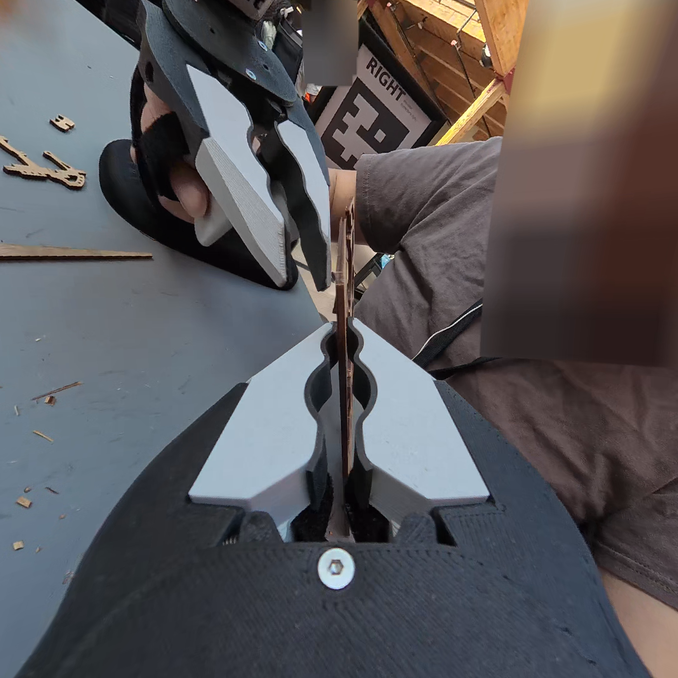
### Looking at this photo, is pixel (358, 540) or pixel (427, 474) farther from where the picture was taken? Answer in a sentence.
Of pixel (358, 540) and pixel (427, 474), the one sitting further away is pixel (358, 540).

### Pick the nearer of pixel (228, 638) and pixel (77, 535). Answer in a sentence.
Looking at pixel (228, 638) and pixel (77, 535), what sits nearer the lens is pixel (228, 638).

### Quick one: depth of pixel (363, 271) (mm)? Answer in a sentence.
The range from the camera to pixel (363, 271) is 2362 mm.

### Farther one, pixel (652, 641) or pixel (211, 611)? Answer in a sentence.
When pixel (652, 641) and pixel (211, 611) are compared by camera distance, the farther is pixel (652, 641).

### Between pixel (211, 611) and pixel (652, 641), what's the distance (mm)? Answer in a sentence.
The distance separating pixel (211, 611) and pixel (652, 641) is roughly 312 mm.

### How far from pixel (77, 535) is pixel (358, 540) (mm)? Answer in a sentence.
In the real scene, pixel (358, 540) and pixel (77, 535) are separated by 137 mm, point to point.

